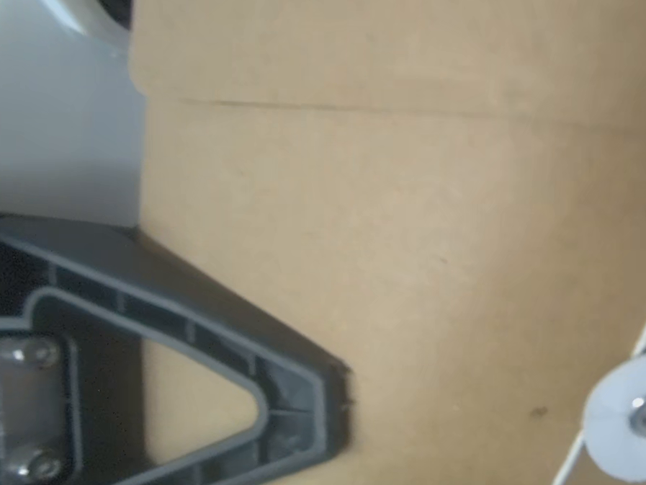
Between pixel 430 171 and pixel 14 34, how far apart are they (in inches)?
3.90

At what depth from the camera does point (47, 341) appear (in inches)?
4.53

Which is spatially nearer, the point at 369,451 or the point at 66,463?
the point at 369,451

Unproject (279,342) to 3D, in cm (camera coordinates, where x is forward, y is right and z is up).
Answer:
(8.6, -0.7, -1.6)

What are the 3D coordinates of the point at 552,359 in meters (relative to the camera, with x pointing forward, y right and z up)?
(0.069, 0.036, -0.017)

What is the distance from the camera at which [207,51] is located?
9.5 cm

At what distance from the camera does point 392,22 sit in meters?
0.075

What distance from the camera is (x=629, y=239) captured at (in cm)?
6.2

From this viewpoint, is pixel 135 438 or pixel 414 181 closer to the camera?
pixel 414 181

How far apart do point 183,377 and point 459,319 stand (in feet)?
0.195

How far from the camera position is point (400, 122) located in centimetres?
7.7

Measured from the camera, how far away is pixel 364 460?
0.086 metres

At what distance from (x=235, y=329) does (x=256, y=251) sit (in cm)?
1.4

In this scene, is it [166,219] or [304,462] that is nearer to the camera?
[304,462]

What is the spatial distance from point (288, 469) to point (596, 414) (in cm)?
5.3

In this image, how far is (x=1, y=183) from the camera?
0.132 metres

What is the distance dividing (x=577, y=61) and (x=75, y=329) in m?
0.105

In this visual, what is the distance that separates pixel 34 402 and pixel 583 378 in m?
0.107

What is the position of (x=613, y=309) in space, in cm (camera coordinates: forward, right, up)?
(6.4, 4.4, -0.9)

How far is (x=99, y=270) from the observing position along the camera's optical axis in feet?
0.327

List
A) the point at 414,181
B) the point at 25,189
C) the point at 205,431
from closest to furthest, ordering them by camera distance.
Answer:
1. the point at 414,181
2. the point at 205,431
3. the point at 25,189

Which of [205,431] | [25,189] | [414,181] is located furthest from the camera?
[25,189]

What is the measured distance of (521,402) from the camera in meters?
0.072
